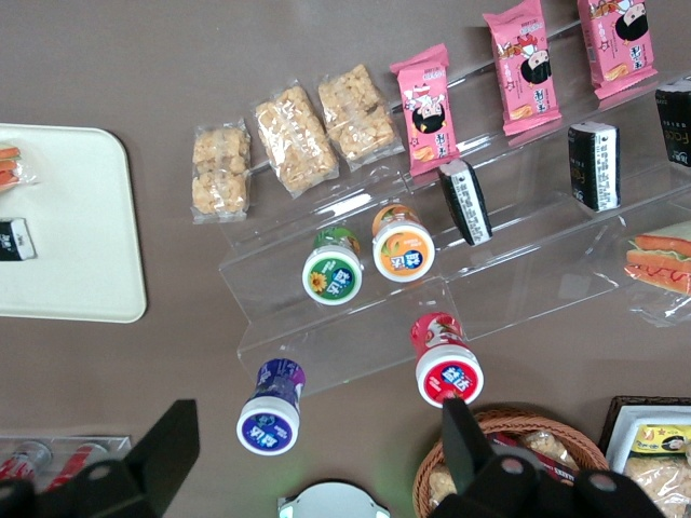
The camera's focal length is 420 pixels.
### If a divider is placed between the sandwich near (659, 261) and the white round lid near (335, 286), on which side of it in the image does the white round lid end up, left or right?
left

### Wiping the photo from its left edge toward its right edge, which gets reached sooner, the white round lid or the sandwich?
the white round lid

